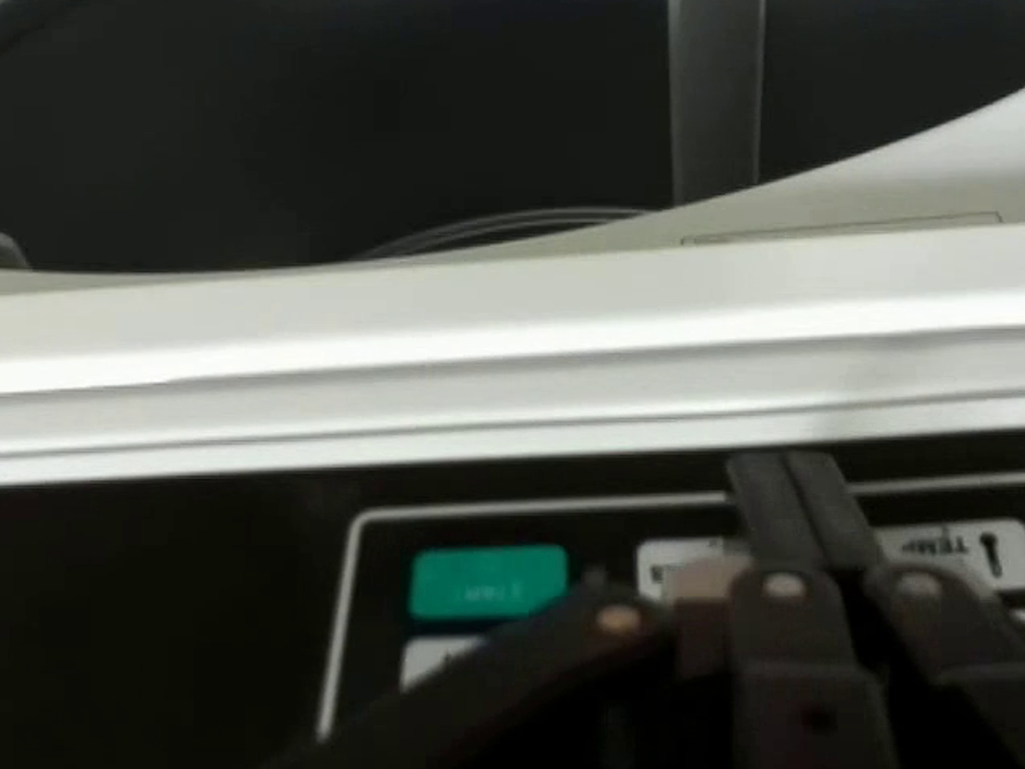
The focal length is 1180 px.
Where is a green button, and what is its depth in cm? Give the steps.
Pixel: (471, 582)
Opposite edges: (411, 581), (566, 581)
Size in pixels = 566 - 411 = 155 px
True size ~ 2.4 cm
Distance = focal length * true size / size in pixels = 1180 * 2.4 / 155 = 18.3 cm
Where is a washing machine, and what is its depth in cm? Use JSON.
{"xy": [221, 215], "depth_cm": 82.1}
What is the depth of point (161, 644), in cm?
18.2
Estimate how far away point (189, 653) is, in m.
0.180
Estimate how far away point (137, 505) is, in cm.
20.0
